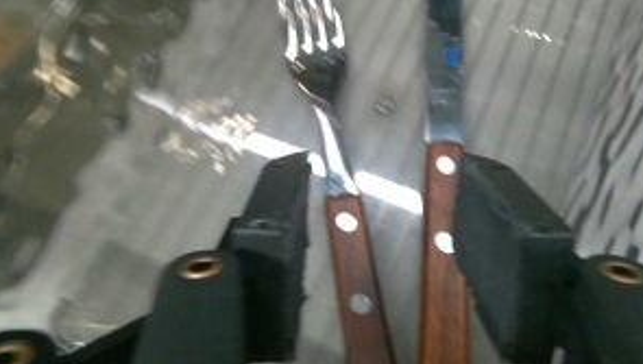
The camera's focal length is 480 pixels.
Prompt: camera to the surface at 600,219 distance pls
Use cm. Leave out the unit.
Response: 12.9

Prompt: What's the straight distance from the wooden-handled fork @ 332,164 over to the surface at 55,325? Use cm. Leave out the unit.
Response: 11.3

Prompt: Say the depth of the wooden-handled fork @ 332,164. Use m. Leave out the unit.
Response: 0.178

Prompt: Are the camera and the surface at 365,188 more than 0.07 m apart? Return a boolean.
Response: True

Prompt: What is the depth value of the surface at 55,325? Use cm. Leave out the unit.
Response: 17.2

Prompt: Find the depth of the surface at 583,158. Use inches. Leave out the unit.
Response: 6.7

